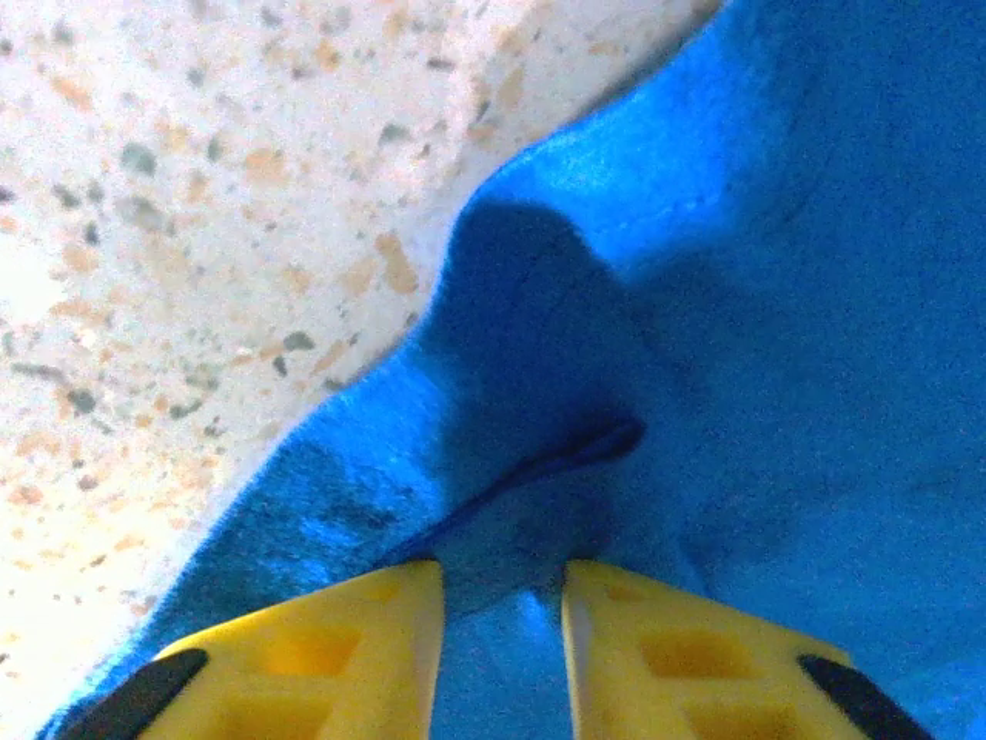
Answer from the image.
alignment offset from the gripper's centerline to the blue cloth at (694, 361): 2.5 cm right, 3.8 cm up
camera range to the blue cloth: 7.8 cm
